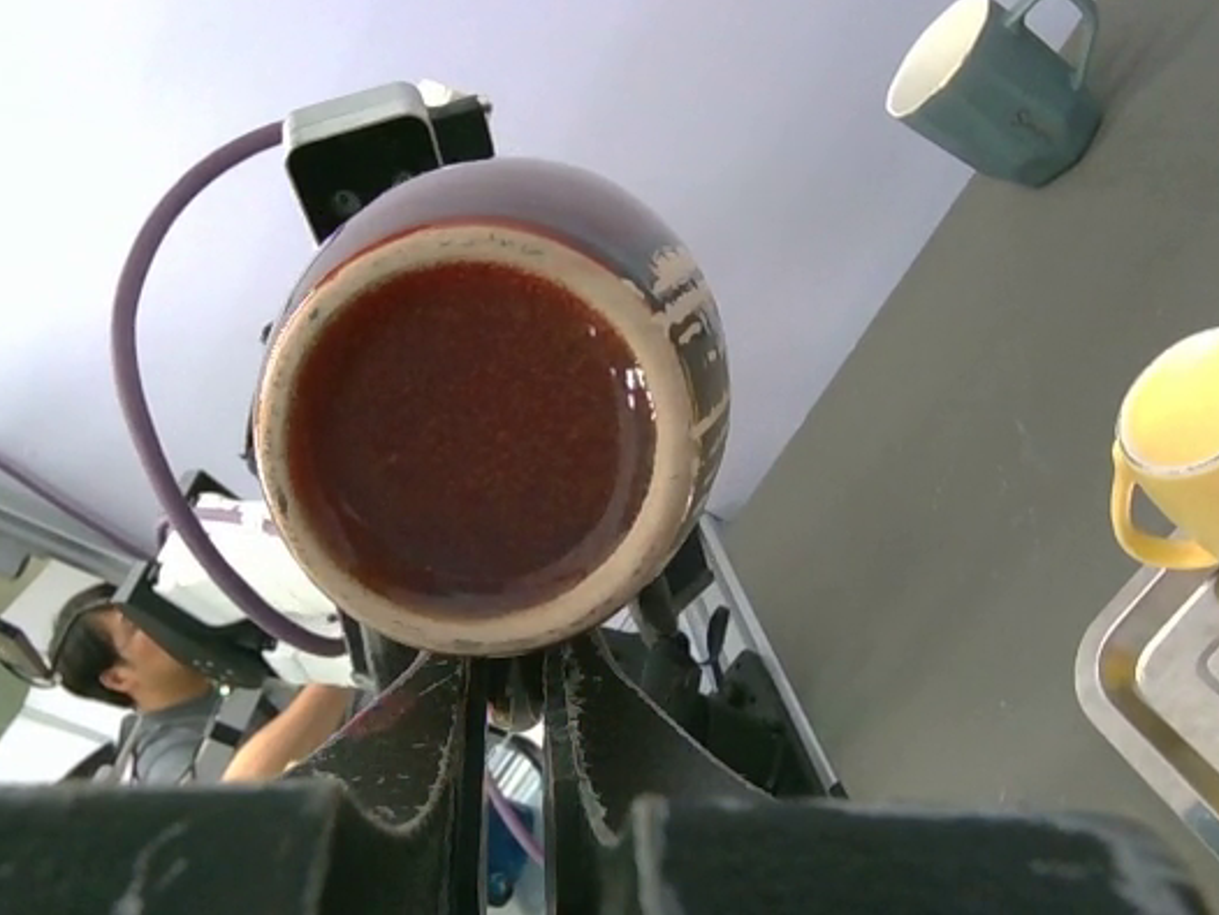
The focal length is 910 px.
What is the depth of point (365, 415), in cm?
9.2
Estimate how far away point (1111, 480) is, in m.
0.445
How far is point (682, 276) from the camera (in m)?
0.091
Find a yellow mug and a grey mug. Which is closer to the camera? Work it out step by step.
Yellow mug: at (1206, 415), depth ≈ 29.1 cm
Grey mug: at (979, 82), depth ≈ 53.7 cm
Compare the depths: 29.1 < 53.7
Closer: yellow mug
